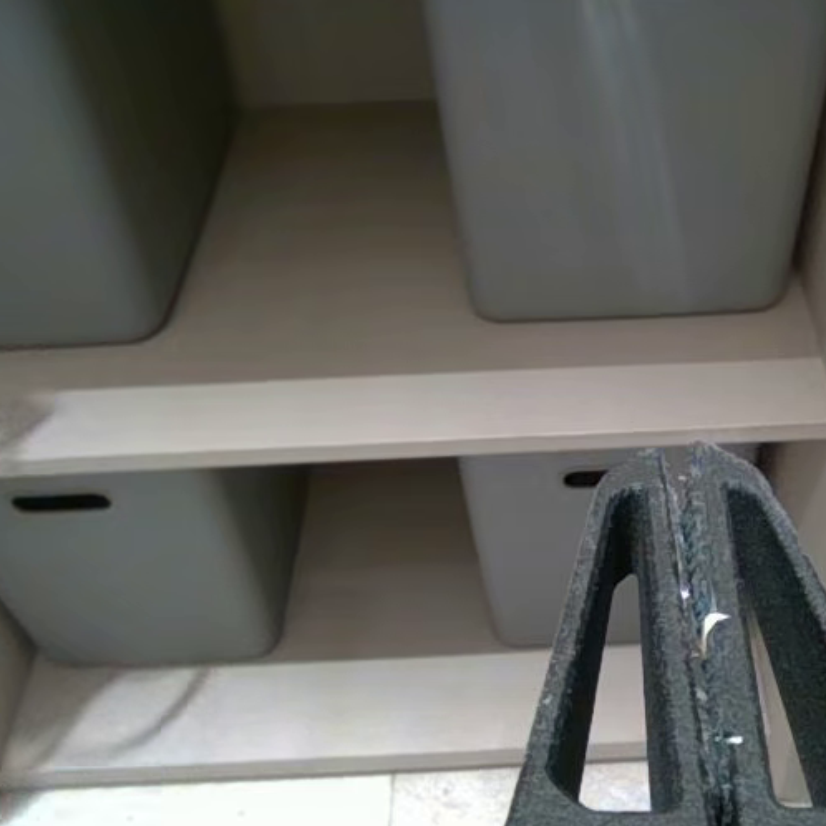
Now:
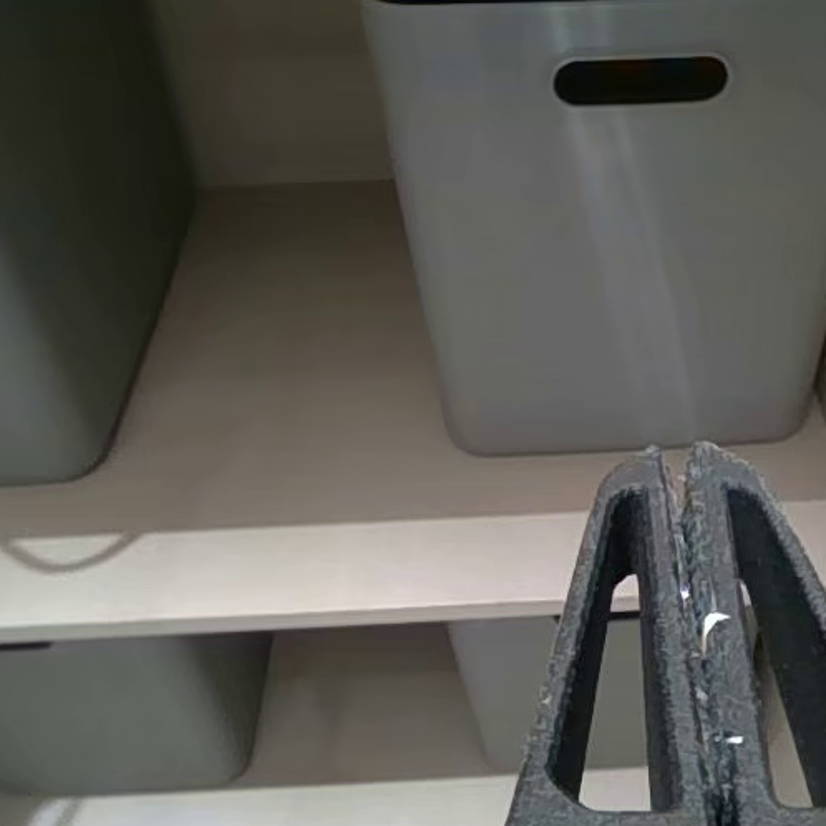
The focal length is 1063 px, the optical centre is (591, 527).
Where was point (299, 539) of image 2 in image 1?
[341, 389]
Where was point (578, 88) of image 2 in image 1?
out of view
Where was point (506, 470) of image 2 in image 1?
[523, 334]
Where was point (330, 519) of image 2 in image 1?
[368, 373]
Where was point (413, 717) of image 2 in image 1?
[431, 602]
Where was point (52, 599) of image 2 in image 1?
[125, 436]
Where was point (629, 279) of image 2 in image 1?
[632, 149]
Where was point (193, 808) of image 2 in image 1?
[229, 679]
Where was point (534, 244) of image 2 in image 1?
[551, 115]
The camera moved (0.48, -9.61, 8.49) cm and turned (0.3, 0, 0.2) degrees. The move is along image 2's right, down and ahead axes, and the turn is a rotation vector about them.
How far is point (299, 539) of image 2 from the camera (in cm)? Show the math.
Match in image 1: (341, 389)
Lens distortion: small
Corrected for the turn = (341, 389) rotated by (-0.3, 0, -0.2) degrees = (341, 396)
Parallax in y = 396 − 539 = -143 px
Pixels from centre = 396 − 527 = -131 px
Depth = (focal length × move down − pixels from centre × move ahead) ÷ parallax = (1063 × (-9.61) − (-131) × 8.49) ÷ (-143) = (-10215.43 − (-1112.19)) ÷ (-143) = -9103.24 ÷ (-143) = 63.7 cm
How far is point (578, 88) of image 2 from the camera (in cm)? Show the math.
Match in image 1: out of view, so can't triangulate
Estimated depth ≈ 48.2 cm
